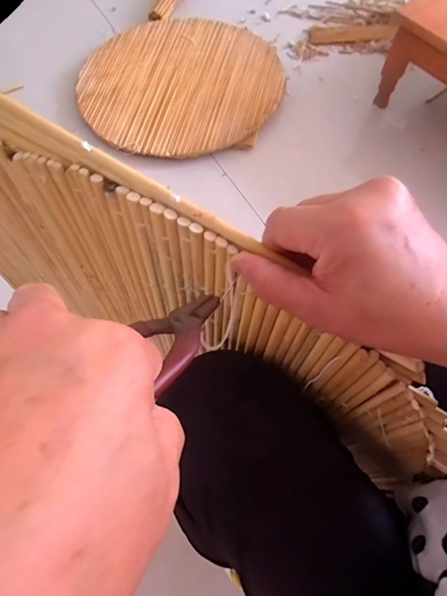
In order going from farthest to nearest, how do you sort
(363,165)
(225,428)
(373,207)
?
(363,165)
(225,428)
(373,207)

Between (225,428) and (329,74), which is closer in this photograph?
(225,428)

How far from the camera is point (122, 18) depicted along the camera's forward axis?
129.1cm

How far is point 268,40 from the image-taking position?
4.013 ft

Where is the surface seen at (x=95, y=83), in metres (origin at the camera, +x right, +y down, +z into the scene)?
(-0.359, -0.599, 1.109)

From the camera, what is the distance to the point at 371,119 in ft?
3.589

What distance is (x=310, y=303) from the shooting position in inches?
7.98

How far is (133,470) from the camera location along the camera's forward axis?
0.099 m

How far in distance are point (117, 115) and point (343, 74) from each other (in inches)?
26.25

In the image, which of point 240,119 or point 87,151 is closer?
point 87,151

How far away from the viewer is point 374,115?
109.8 centimetres

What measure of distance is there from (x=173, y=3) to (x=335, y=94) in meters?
0.634

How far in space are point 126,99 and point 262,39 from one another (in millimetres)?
474

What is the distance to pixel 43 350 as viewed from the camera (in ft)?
0.346

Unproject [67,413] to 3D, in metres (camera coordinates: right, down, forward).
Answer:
(-0.037, 0.028, 0.095)

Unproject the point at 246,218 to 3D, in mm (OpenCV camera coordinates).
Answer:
(55, -194, 960)

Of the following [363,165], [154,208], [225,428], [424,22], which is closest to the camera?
[154,208]

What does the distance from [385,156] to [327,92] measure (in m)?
0.263

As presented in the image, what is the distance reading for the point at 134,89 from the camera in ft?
3.652

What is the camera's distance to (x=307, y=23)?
4.126 ft

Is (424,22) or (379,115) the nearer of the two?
(424,22)

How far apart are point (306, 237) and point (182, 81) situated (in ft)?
3.634

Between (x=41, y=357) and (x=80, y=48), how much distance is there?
4.789 feet
